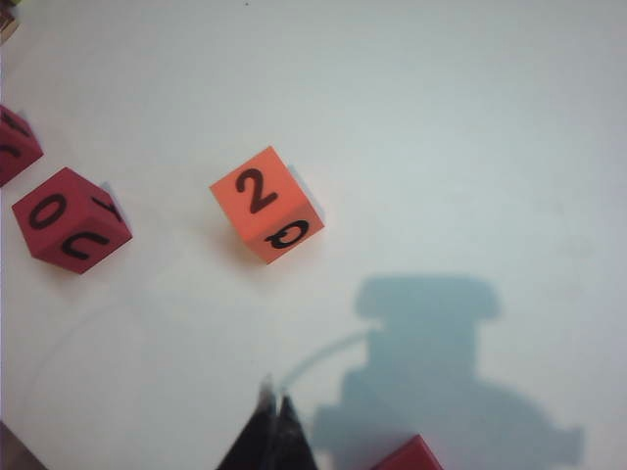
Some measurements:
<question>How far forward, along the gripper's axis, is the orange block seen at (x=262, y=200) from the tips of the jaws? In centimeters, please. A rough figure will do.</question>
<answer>approximately 19cm</answer>
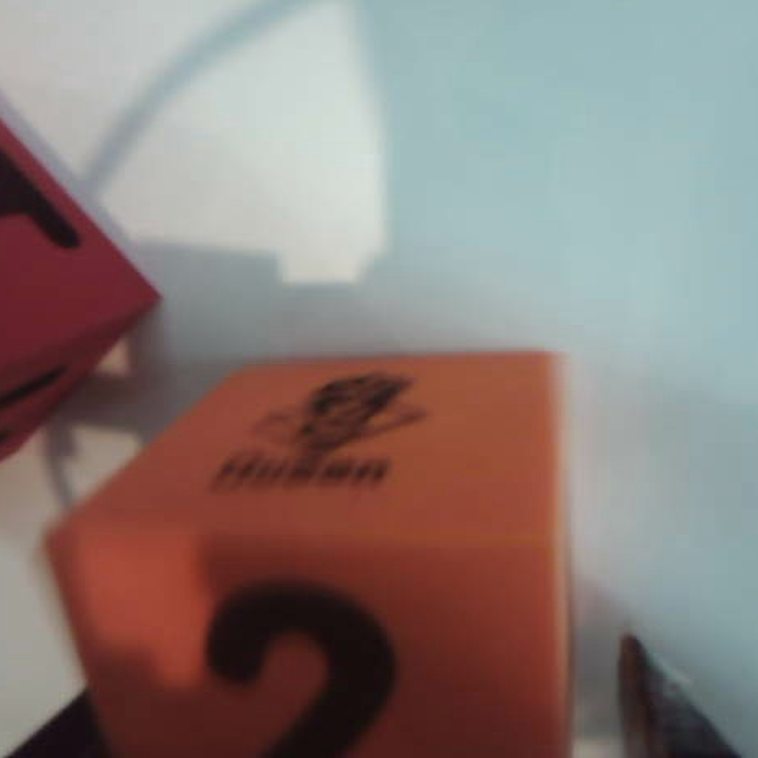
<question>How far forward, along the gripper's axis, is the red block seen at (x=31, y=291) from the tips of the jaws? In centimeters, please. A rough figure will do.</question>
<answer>approximately 3cm</answer>
